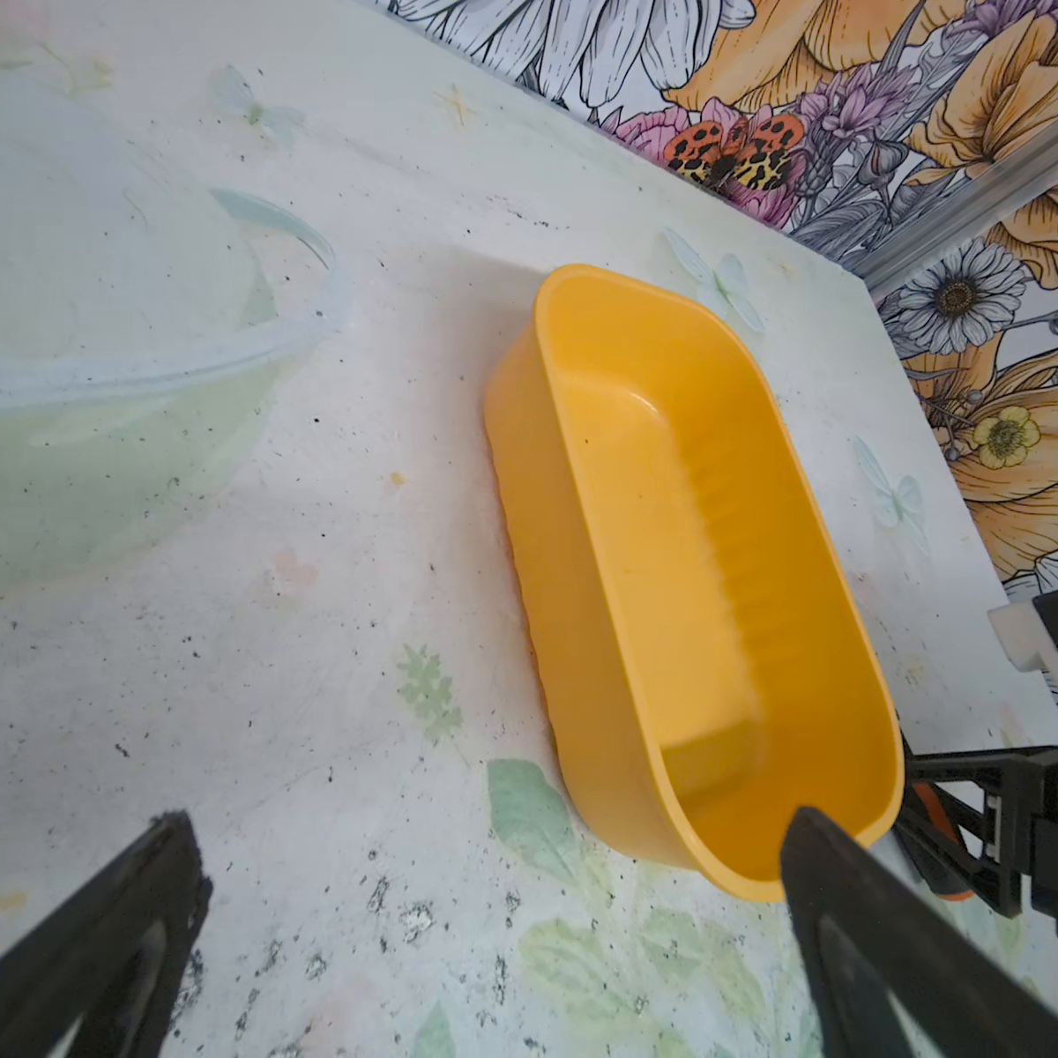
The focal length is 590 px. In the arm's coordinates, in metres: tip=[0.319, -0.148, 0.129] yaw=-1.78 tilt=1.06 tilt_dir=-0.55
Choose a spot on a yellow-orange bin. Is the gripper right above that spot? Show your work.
Yellow-orange bin: at (718, 703)
Where the gripper would land: (291, 861)
Offset right in the image ≈ 0.214 m
Offset up in the image ≈ 0.067 m
Image right, in the arm's axes = (cos(yaw), sin(yaw)) = (cos(-1.78), sin(-1.78)) = (-0.208, -0.978)
Image up, in the arm's axes = (-sin(yaw), cos(yaw)) = (0.978, -0.208)
Move = offset right · image right + offset up · image up = 0.214 · (-0.208, -0.978) + 0.067 · (0.978, -0.208) = (0.021, -0.223) m
Goal = tip + move = (0.319, -0.148) + (0.021, -0.223) = (0.340, -0.371) m
Distance to move = √(0.021² + (-0.223)²) = 0.224 m
Lined up (within 0.02 m)? 0.224 ≥ 0.02, so no
